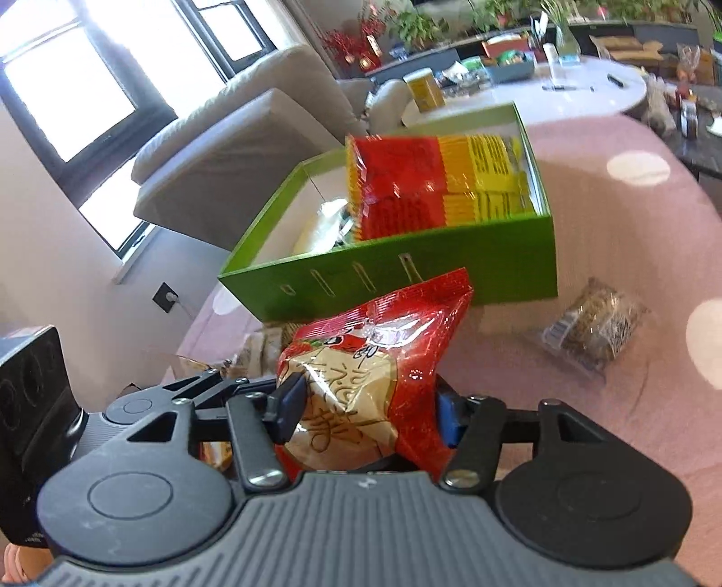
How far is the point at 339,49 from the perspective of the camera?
1.907 metres

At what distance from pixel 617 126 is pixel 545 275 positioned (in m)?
0.282

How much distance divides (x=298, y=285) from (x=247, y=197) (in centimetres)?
53.2

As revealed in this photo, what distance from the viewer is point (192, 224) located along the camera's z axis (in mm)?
796

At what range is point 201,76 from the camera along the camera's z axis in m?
1.387

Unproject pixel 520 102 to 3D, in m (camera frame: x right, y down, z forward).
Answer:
(0.384, -0.486, 0.656)

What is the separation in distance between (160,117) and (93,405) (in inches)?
47.45

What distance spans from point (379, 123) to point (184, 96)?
1236 mm

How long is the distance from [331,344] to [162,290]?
1.174 meters

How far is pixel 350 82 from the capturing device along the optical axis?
29.35 inches

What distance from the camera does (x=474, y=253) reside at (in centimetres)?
19.1

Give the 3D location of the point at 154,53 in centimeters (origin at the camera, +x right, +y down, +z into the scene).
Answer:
(-107.4, -125.6, 109.3)

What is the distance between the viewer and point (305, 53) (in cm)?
51.1

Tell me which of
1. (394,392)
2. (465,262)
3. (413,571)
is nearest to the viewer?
(413,571)

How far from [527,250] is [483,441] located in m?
0.140

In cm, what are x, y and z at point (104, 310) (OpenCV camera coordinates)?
(-85.2, 3.4, 85.3)

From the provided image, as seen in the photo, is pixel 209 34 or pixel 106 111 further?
pixel 209 34

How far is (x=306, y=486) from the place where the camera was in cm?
5.3

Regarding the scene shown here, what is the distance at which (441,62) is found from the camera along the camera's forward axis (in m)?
1.817

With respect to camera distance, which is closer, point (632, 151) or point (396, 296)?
point (396, 296)

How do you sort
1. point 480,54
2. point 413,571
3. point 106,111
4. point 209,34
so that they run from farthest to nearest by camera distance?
point 480,54, point 209,34, point 106,111, point 413,571

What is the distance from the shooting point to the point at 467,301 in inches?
5.50

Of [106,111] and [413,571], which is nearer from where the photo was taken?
[413,571]
